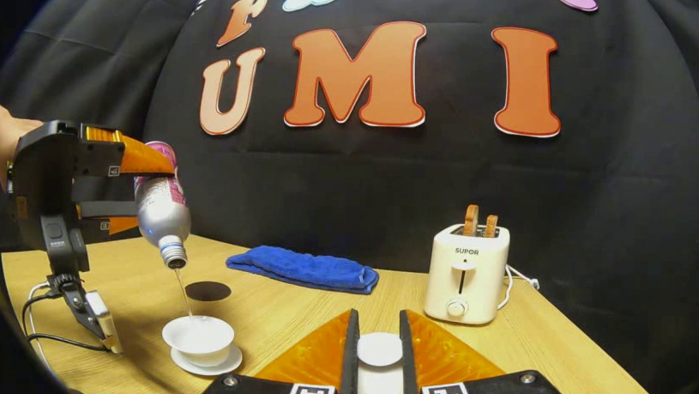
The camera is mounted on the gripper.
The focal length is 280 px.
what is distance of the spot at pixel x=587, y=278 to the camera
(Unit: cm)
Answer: About 43.7 centimetres
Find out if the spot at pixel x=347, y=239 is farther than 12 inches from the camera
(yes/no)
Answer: Yes
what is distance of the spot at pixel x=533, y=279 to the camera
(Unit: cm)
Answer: About 51.2 centimetres
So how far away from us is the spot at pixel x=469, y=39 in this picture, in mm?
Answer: About 486 millimetres
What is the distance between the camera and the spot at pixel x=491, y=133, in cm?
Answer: About 50.3 centimetres
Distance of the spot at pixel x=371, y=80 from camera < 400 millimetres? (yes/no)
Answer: No
